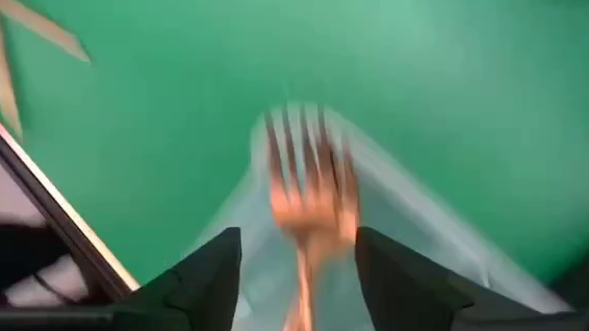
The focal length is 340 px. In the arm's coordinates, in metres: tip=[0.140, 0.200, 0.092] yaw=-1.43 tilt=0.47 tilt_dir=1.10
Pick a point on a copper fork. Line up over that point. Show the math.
Copper fork: pixel (310, 198)
Going straight down, the gripper lands at: (333, 214)
Offset right in the picture: about -0.011 m
Offset up in the picture: about 0.007 m
Picture right, in the arm's axes = (cos(yaw), sin(yaw)) = (cos(-1.43), sin(-1.43)) = (0.140, -0.990)
Picture up, in the arm's axes = (-sin(yaw), cos(yaw)) = (0.990, 0.140)
Move = offset right * picture right + offset up * picture up = -0.011 * (0.140, -0.990) + 0.007 * (0.990, 0.140) = (0.005, 0.012) m
New position = tip + move = (0.140, 0.200) + (0.005, 0.012) = (0.145, 0.212) m
Length of the move = sqrt(0.005^2 + 0.012^2) = 0.013 m
Lined up before the move (within 0.02 m)? 0.013 < 0.02, so yes
